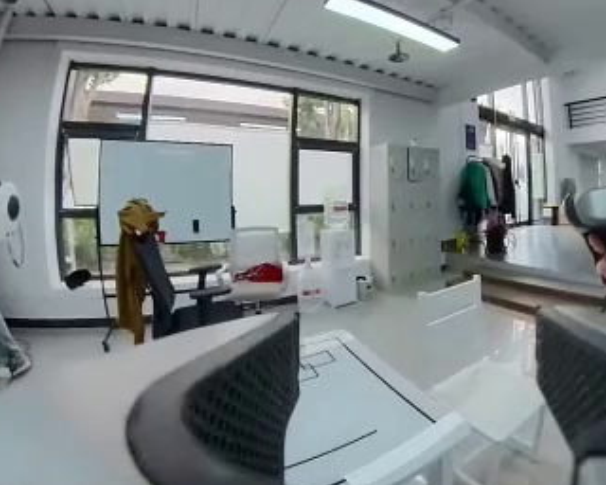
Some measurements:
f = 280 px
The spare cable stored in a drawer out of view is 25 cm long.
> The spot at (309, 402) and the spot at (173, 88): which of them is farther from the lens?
the spot at (173, 88)
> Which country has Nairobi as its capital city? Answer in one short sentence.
Nairobi is the capital of Kenya.
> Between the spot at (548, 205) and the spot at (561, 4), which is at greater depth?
the spot at (548, 205)
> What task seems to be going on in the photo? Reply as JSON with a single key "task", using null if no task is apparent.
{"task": null}
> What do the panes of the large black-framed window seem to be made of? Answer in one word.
Glass
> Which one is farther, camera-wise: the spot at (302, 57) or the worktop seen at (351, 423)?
the spot at (302, 57)
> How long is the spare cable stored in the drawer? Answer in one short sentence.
The spare cable is 25 cm long.
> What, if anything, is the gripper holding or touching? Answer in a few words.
Nothing that can be seen
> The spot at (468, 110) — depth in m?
around 3.94m
